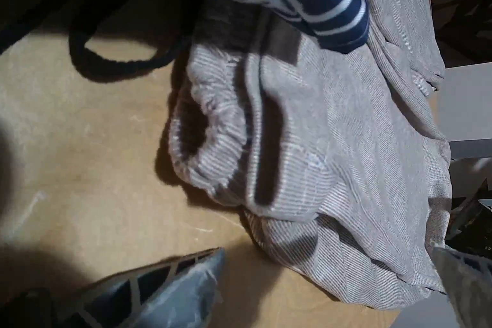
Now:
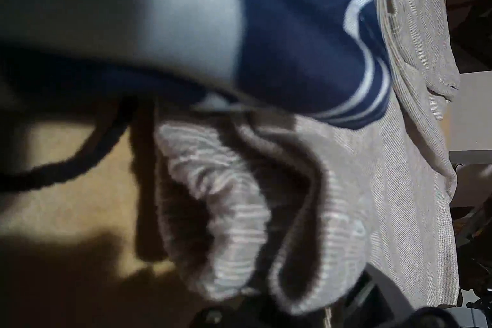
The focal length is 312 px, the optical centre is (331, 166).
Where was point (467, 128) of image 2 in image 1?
[455, 119]
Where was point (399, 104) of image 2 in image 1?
[383, 75]
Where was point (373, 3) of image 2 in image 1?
out of view
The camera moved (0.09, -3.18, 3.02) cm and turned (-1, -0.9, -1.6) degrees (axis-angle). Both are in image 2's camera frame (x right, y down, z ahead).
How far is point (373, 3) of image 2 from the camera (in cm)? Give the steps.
In image 1: out of view, so can't triangulate
Depth by eye: about 7.4 cm
